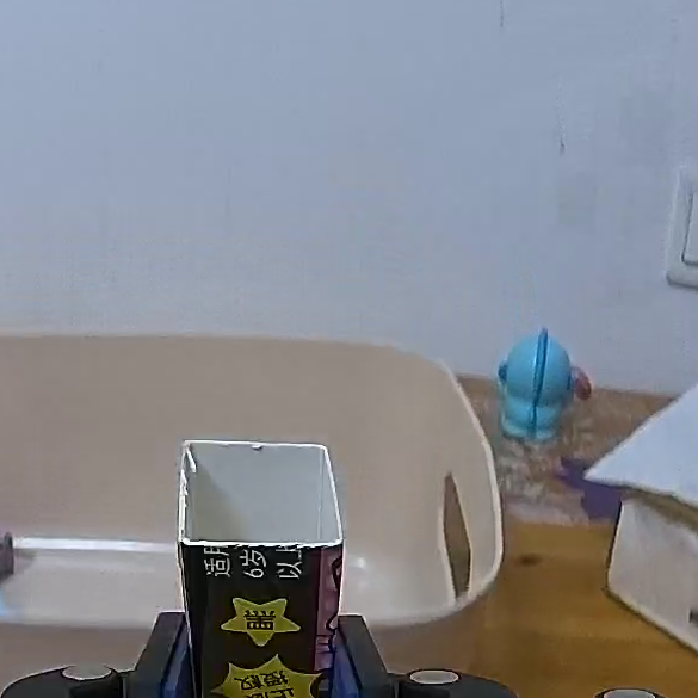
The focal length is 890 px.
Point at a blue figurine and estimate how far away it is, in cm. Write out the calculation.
Position in the image: (539, 383)
Endpoints: (499, 385), (573, 385)
Size in the image = 573 - 499 = 74 px
Real size ≈ 4.9 cm
Distance from the camera = focal length · real size / size in the image = 890 · 4.9 / 74 = 58.9 cm
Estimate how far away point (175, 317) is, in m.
0.684
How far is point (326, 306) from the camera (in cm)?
65.7
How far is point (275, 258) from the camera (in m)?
0.649
